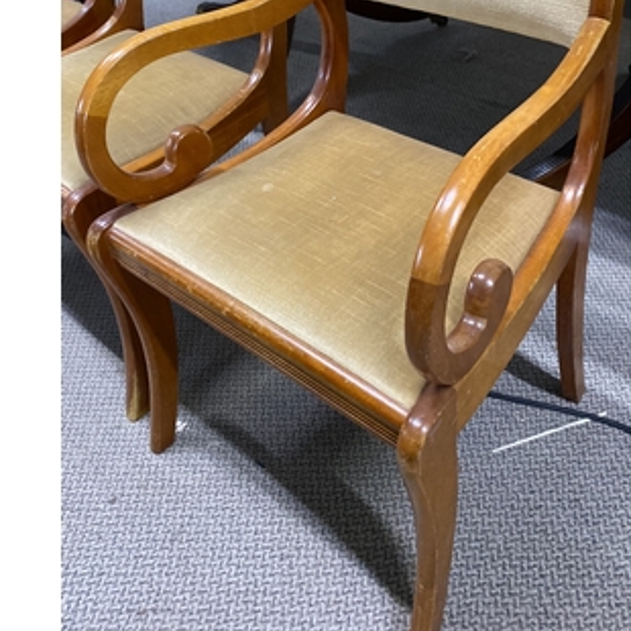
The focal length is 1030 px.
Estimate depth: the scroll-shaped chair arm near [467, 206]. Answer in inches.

roughly 42.5 in

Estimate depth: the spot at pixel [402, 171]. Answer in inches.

roughly 57.4 in

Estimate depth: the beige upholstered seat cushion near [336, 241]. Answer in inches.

roughly 52.6 in

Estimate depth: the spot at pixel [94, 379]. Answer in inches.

roughly 71.7 in

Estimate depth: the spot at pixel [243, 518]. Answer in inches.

roughly 61.5 in

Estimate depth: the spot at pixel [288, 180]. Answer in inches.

roughly 57.5 in

